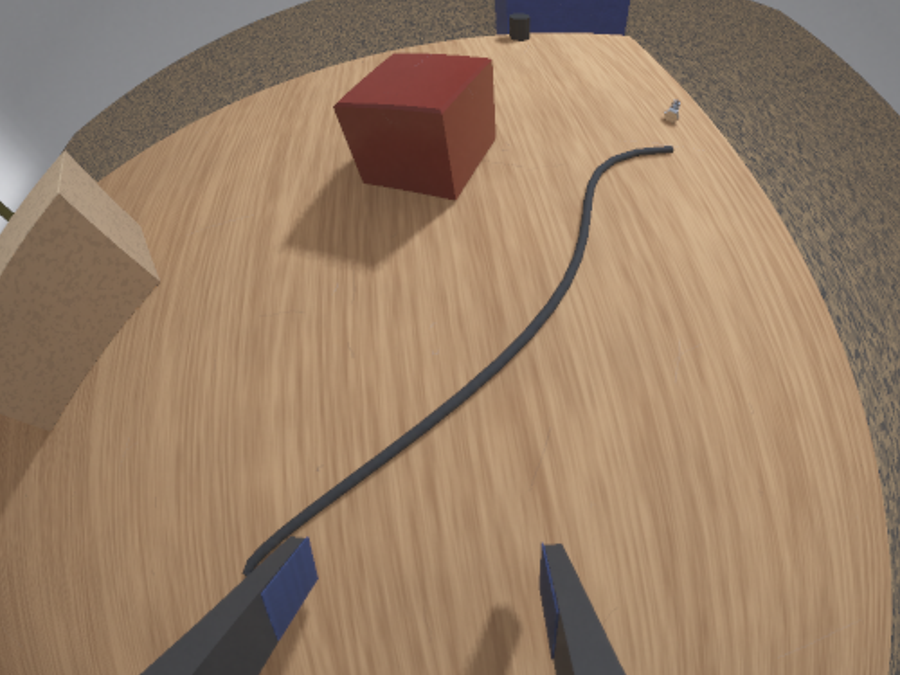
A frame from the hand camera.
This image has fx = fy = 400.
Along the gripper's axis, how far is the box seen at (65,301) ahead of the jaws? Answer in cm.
Looks like 3 cm.
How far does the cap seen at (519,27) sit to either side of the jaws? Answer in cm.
Maybe 5 cm right.
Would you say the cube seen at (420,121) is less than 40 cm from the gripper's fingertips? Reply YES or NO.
YES.
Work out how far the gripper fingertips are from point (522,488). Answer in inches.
Point (522,488) is 2 in away.
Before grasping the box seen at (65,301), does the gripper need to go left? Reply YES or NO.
YES.
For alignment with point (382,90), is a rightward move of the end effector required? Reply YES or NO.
NO.
